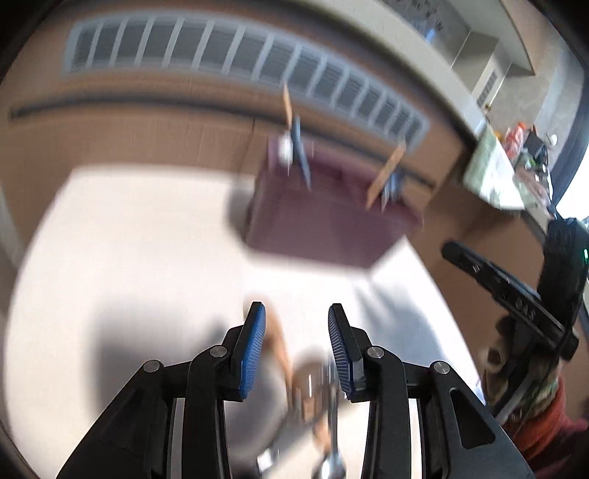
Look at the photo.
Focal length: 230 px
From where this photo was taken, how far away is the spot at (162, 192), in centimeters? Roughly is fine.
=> 24 cm.
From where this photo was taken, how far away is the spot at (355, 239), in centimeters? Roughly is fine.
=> 23 cm.
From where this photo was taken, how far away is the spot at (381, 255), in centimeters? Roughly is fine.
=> 26 cm.
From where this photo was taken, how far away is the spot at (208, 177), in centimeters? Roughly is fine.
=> 29 cm.
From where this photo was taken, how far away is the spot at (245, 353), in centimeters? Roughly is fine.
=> 8 cm.
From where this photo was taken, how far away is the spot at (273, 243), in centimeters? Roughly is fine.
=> 22 cm.
